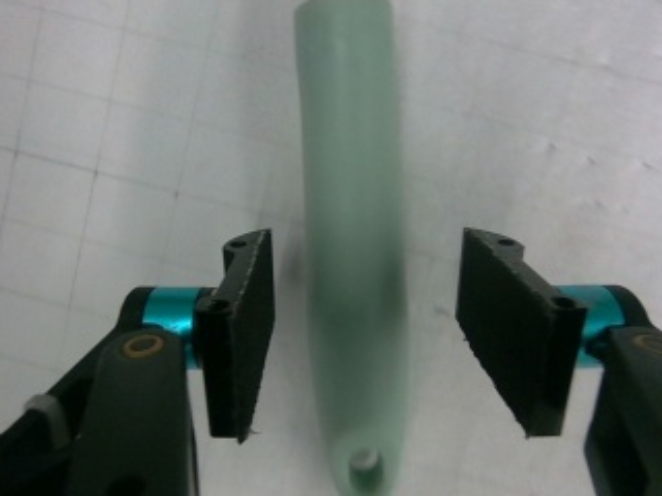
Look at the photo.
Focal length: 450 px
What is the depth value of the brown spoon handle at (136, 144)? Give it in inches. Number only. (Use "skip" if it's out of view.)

skip

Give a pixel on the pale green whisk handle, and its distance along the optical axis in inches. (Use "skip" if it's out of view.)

(352, 207), 4.1in

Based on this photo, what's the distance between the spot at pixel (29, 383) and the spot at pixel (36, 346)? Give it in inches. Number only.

0.5

